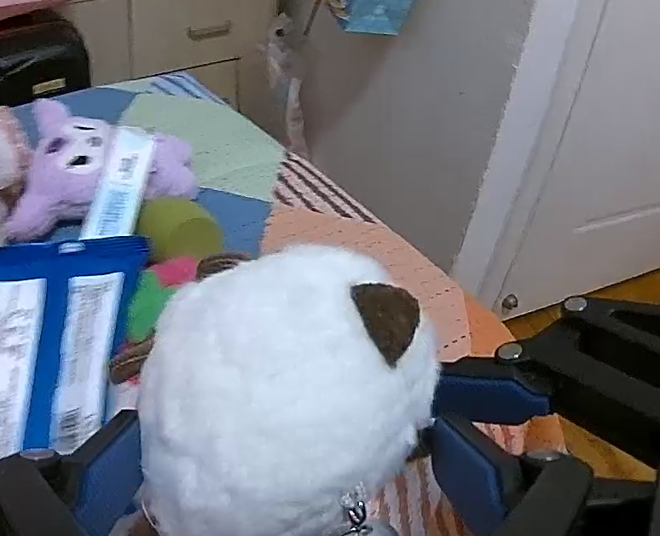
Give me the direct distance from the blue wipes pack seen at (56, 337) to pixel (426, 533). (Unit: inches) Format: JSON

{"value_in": 6.6}

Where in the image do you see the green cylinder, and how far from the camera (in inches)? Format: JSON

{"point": [180, 226], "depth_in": 11.9}

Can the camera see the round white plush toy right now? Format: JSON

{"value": true}

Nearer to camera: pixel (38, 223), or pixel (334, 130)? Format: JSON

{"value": "pixel (38, 223)"}

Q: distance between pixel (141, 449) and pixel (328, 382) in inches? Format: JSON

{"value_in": 1.9}

